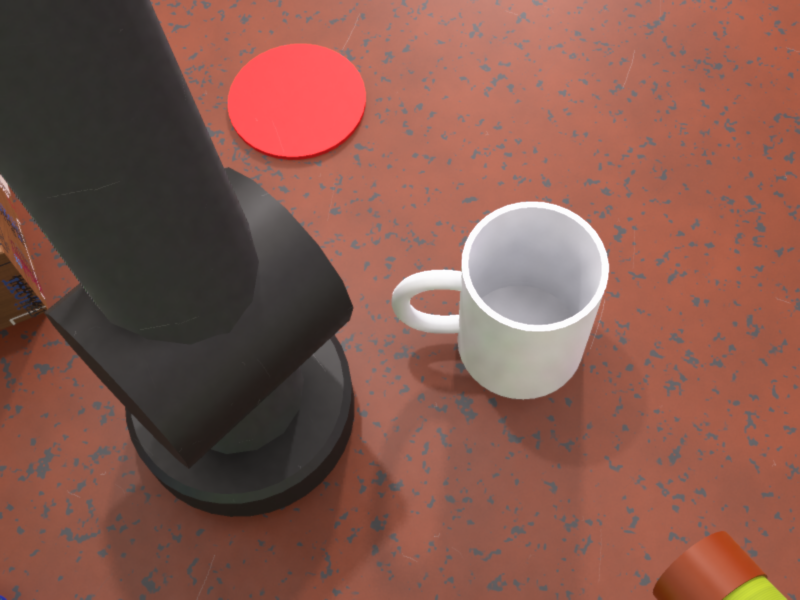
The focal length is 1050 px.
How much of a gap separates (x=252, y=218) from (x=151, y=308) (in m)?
0.065

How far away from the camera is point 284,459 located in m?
0.542

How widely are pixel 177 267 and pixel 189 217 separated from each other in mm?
22

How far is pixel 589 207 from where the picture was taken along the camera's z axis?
64.3cm

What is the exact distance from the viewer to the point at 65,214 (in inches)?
13.88

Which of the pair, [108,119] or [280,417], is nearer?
[108,119]

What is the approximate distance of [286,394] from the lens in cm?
52.2

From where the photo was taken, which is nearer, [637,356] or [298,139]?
[637,356]

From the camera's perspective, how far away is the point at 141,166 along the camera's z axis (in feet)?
1.131

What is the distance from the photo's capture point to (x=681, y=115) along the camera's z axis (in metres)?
0.671

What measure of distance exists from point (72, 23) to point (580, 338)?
12.64 inches

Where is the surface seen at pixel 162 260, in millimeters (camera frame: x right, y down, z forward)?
(-87, -14, 382)

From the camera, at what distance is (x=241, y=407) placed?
0.454m

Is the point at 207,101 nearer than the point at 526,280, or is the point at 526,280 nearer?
the point at 526,280

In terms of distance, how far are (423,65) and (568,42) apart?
0.099m

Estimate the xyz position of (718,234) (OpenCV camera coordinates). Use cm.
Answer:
(19.3, -4.0, 63.3)

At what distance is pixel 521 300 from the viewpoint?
0.613m
